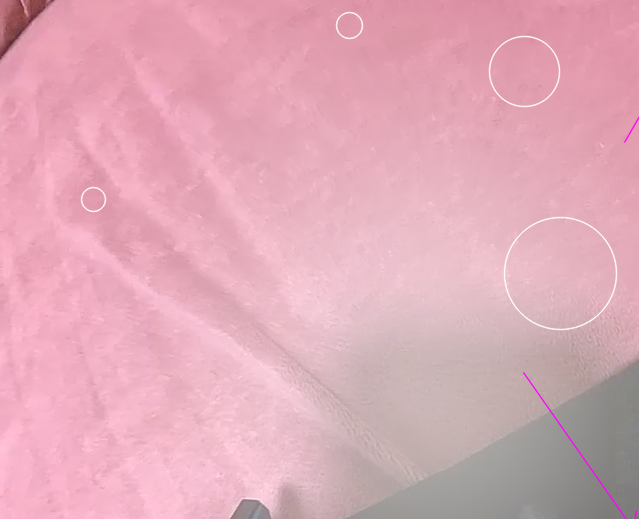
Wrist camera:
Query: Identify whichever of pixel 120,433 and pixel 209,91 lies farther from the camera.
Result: pixel 209,91
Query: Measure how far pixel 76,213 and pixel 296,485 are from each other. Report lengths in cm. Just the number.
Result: 20.9
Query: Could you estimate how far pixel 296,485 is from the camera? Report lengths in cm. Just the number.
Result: 13.8
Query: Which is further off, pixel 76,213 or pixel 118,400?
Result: pixel 76,213
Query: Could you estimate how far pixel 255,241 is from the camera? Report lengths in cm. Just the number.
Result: 18.5
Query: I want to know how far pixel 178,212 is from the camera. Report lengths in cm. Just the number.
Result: 21.2
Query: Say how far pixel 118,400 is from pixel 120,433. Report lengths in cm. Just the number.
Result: 1.4
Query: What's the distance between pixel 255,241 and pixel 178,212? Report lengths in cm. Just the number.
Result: 5.2
